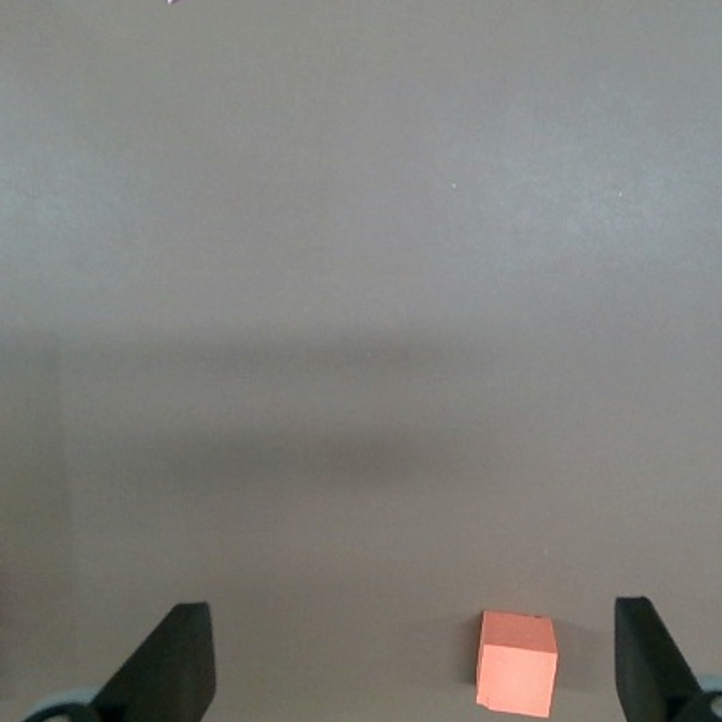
Operator: Is the orange block at pixel column 518, row 657 too wide to fit between gripper fingers that open to 0.05 metres?
A. No
B. Yes
Robot: B
Operator: Holding the camera still, in which sideways direction must the orange block at pixel column 518, row 657 be moved to be centred in the image?
A. left
B. right
Robot: A
